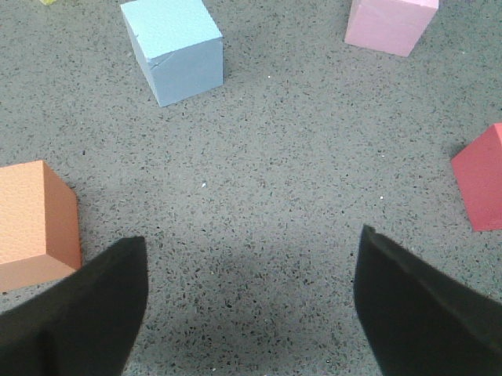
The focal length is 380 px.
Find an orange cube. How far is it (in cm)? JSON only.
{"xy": [39, 215], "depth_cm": 22.3}
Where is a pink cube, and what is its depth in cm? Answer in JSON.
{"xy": [389, 27], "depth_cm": 34.7}
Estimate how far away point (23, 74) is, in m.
0.338
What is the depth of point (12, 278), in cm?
23.7
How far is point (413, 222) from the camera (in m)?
0.300
